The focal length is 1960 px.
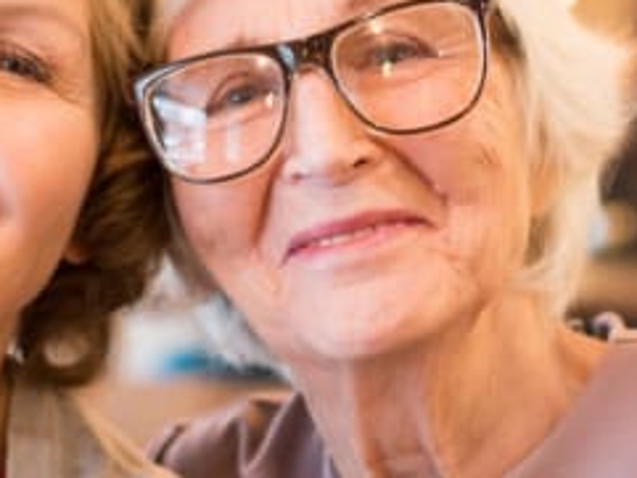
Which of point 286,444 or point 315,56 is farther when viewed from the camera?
point 286,444

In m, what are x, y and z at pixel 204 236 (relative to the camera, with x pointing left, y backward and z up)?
(0.08, -1.41, 0.00)

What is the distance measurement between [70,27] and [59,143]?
0.27 feet

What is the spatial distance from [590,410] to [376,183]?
233mm

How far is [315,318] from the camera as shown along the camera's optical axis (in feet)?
4.42

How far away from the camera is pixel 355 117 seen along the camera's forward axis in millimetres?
1344

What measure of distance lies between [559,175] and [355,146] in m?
0.24

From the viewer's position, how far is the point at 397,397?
142 centimetres

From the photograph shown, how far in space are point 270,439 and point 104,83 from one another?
37cm

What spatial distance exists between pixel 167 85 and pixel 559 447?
1.23 ft

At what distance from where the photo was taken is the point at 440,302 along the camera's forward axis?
135 cm

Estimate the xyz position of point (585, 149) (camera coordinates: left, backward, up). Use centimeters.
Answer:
(-20, -151, 7)

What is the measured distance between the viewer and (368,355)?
1349 millimetres

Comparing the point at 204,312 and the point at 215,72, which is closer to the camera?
the point at 215,72

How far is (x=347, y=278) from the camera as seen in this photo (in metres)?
1.34

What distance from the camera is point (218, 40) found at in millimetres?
1387

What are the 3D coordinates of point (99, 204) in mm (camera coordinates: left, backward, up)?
(166, -1477, 26)

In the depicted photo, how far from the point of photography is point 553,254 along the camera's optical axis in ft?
5.07

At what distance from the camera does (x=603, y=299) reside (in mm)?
4241

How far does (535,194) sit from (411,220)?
181 mm
